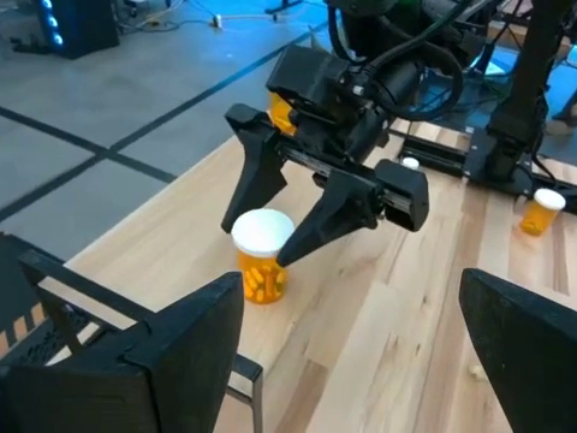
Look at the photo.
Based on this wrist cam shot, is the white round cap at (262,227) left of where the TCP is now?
Yes
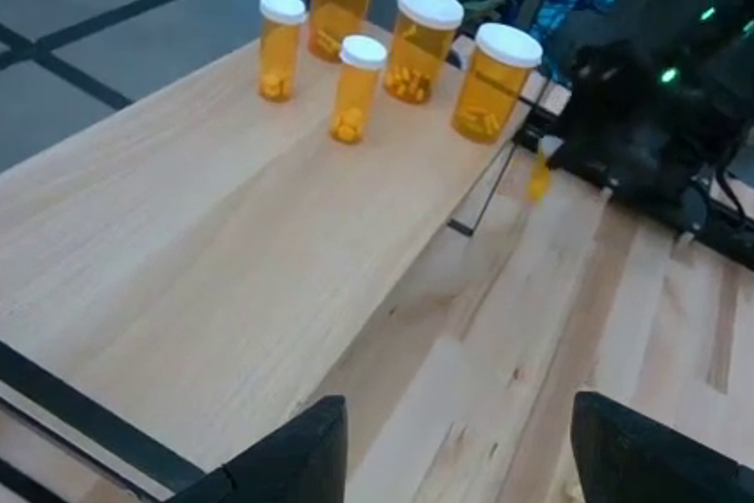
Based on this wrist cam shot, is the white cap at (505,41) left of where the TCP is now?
No
